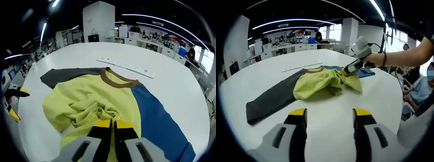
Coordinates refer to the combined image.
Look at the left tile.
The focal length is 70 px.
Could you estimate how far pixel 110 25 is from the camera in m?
2.062

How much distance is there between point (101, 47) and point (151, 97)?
2.104 ft

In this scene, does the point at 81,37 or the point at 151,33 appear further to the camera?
the point at 151,33

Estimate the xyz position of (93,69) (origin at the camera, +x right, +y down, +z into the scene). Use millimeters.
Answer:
(-71, -74, 277)

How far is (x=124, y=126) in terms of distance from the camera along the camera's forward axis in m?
0.088

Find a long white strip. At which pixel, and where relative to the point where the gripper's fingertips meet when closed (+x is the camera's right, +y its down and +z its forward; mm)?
(126,65), offset (57, -150, 178)

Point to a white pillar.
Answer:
(98, 21)

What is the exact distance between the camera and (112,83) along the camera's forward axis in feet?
0.678

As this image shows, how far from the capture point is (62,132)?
0.101 meters

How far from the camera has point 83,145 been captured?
45 mm

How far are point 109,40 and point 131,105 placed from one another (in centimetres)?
282.5

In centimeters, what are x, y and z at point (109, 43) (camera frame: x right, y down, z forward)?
(-2.9, -56.8, 79.8)

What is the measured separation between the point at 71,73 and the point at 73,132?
0.240 metres

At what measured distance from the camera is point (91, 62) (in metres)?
0.337

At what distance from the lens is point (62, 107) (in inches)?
4.53

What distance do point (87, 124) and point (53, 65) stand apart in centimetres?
53.5

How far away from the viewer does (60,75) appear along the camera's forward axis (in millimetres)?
260

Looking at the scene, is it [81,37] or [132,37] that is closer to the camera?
[132,37]

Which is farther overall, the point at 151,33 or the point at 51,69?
the point at 151,33
